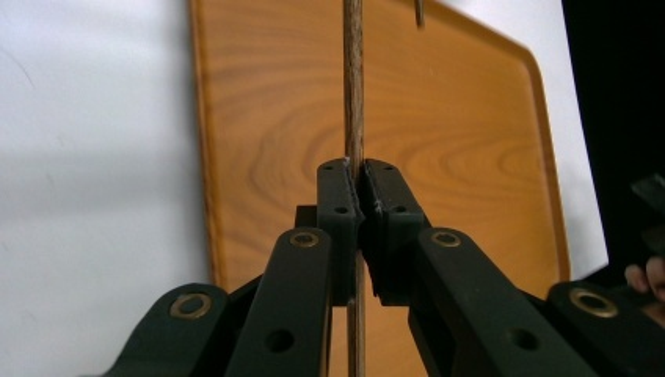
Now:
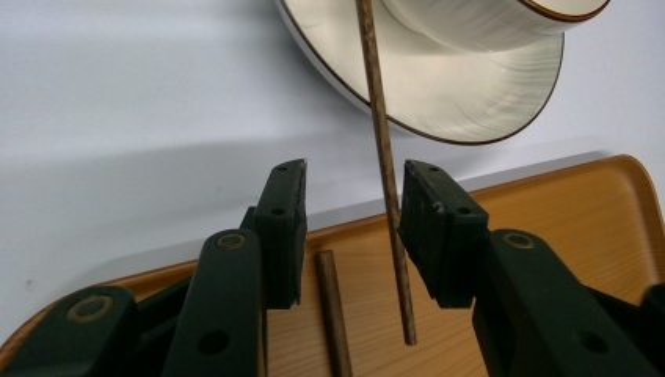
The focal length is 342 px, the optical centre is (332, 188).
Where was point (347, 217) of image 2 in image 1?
out of view
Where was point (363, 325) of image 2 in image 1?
[379, 46]
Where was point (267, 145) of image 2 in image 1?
out of view
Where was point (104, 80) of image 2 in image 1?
out of view
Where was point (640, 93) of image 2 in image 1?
[536, 32]
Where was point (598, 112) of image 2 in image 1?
[512, 25]
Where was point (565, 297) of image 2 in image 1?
on the gripper
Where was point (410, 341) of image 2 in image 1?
[420, 23]
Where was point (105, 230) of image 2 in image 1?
out of view
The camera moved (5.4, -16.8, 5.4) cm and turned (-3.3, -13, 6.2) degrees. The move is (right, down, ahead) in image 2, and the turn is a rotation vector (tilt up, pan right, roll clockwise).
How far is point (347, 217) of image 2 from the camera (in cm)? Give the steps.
In image 1: out of view, so can't triangulate
Estimated depth ≈ 15.7 cm
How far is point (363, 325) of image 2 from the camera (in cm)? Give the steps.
In image 1: (379, 46)
Lens distortion: small
Corrected for the turn = (379, 46) rotated by (3.3, 13, -6.2) degrees = (446, 5)
Parallax in y = 5 − 325 = -320 px
Pixels from centre = 5 − 188 = -183 px
Depth = (focal length × move down − pixels from centre × move ahead) / parallax = (342 × (-16.8) − (-183) × 5.4) / (-320) = (-5745.6 − (-988.2)) / (-320) = -4757.4 / (-320) = 14.9 cm
